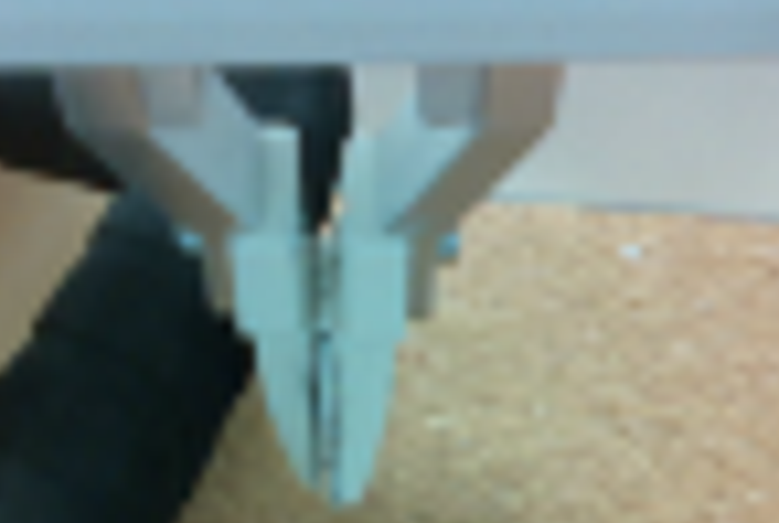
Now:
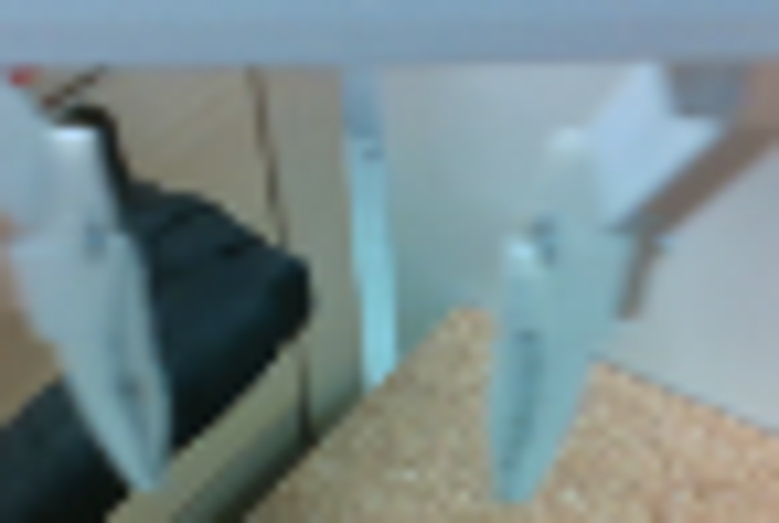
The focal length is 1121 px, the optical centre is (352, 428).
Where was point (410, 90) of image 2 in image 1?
out of view
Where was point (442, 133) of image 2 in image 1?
out of view
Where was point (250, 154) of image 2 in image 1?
out of view
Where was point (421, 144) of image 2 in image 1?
out of view
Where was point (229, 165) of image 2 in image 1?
out of view
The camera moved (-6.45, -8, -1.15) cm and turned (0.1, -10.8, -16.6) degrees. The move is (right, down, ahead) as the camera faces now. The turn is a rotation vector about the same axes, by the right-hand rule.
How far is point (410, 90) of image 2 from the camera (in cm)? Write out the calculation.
Same point in image 1: out of view, so can't triangulate
Depth by eye ~ 45.4 cm
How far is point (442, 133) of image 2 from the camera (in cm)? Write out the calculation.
Same point in image 1: out of view, so can't triangulate
Depth by eye ~ 45.4 cm
